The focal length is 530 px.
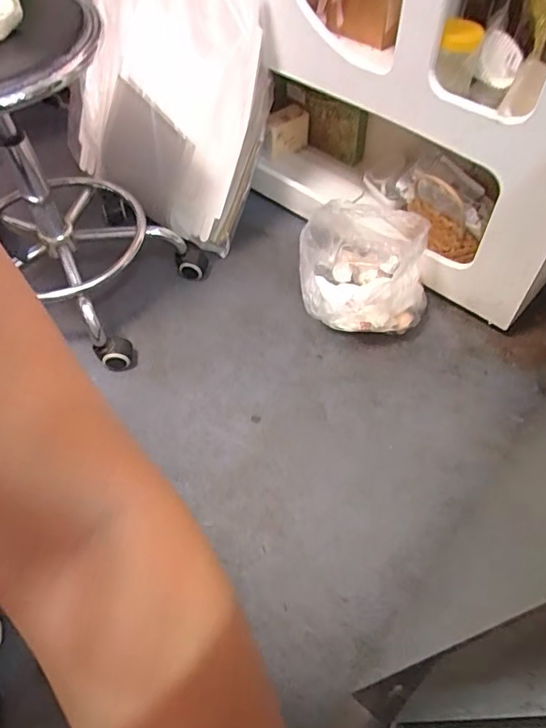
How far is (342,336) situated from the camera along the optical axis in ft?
3.387

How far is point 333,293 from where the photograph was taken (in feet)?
3.401

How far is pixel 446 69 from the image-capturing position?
31.22 inches

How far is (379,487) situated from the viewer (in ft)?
2.902

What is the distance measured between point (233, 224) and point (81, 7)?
0.492 meters

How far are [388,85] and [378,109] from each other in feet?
0.134

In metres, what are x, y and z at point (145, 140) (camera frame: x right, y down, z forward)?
(-0.262, -0.461, 1.082)

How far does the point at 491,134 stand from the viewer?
0.791 metres

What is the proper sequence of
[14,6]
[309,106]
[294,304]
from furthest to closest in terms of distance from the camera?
[309,106] > [294,304] > [14,6]

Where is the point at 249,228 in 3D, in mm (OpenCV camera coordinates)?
(-53, -314, 1213)

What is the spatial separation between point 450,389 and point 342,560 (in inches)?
15.17

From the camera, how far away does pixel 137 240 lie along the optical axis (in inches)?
40.82

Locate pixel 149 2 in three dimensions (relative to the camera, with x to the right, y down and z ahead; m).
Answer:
(-0.249, -0.731, 1.064)

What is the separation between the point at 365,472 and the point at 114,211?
81.6 centimetres

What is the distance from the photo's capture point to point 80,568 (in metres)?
0.163

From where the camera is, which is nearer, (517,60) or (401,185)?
(517,60)

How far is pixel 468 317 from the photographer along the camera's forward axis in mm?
1069

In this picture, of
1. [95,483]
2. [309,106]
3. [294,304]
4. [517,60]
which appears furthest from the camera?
[309,106]

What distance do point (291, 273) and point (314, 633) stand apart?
26.34 inches

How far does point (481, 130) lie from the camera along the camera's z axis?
2.603ft

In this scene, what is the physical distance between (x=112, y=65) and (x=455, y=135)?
0.740 meters

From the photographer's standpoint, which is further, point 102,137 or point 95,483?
point 102,137

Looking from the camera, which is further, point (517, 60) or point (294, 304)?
point (294, 304)
